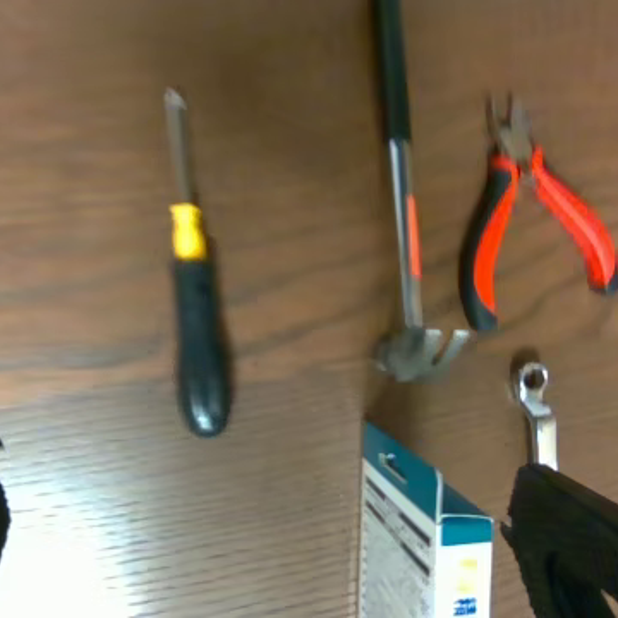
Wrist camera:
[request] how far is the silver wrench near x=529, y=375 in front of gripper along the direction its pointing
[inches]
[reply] ~6.5 inches.
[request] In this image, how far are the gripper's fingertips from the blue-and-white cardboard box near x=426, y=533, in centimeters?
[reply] ~12.9 centimeters.
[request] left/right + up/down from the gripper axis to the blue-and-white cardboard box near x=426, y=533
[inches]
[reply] 2.4 inches to the right and 3.3 inches down.
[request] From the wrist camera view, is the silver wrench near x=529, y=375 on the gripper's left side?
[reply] No.
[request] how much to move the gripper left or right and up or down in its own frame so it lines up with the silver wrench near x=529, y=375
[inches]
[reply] 5.3 inches to the right and 2.9 inches down.
